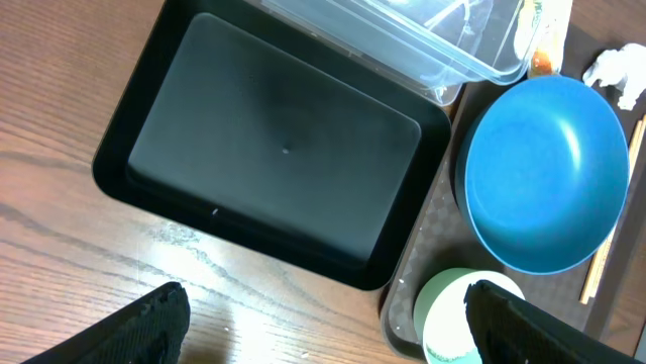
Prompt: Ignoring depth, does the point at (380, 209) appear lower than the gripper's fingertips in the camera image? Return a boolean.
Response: false

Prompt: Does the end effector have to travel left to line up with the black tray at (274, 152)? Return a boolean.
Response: true

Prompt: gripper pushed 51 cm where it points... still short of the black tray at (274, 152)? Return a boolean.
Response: false

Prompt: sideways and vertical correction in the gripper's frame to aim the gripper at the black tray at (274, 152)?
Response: left by 4.9 cm, down by 4.1 cm

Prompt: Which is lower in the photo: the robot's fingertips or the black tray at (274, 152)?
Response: the robot's fingertips

